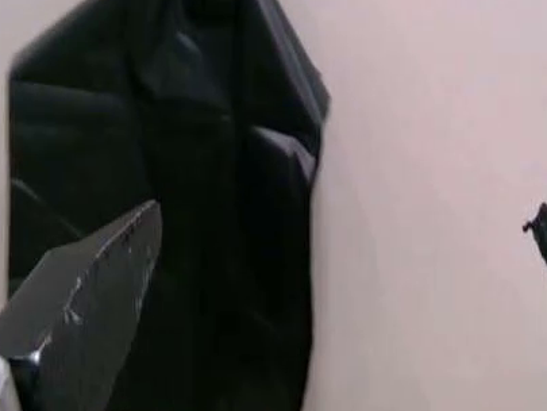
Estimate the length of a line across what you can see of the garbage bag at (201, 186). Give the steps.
Actual span ≈ 24.2 cm
Opposite edges: (11, 173), (309, 194)
Span in the image = √((309 − 11)² + (194 − 173)²) = 299 px
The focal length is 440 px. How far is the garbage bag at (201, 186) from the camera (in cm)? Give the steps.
Distance = focal length × actual span ÷ span in the image = 440 × 24.2 ÷ 299 = 35.6 cm
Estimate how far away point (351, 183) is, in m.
0.40
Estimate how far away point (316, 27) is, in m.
0.39
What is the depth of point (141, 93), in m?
0.39
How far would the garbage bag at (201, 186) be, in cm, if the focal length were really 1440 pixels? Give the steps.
Distance = focal length × actual span ÷ span in the image = 1440 × 24.2 ÷ 299 = 116.5 cm
